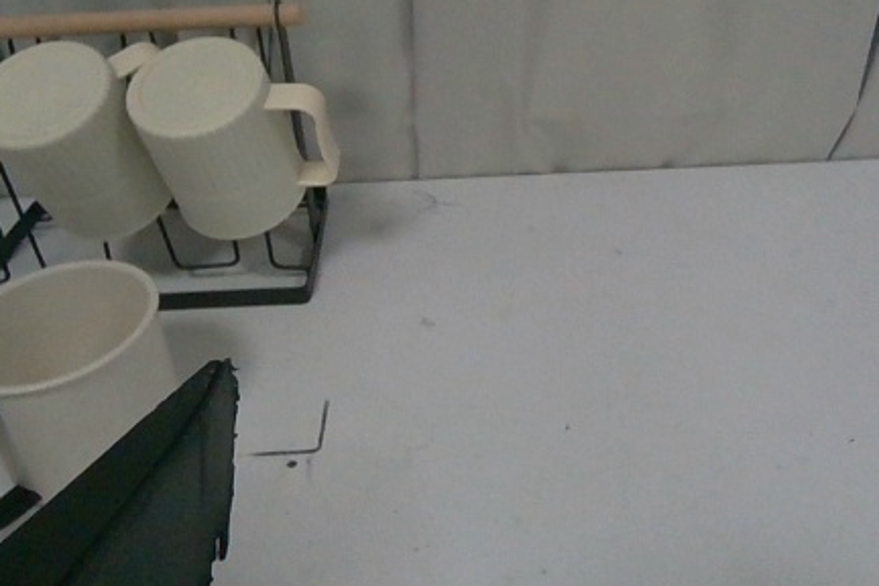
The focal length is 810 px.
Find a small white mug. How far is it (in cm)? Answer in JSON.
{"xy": [49, 116], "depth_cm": 42.2}
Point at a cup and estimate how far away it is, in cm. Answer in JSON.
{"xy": [57, 357], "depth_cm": 42.4}
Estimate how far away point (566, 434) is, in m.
0.429
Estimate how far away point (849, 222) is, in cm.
59.8
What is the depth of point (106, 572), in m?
0.070
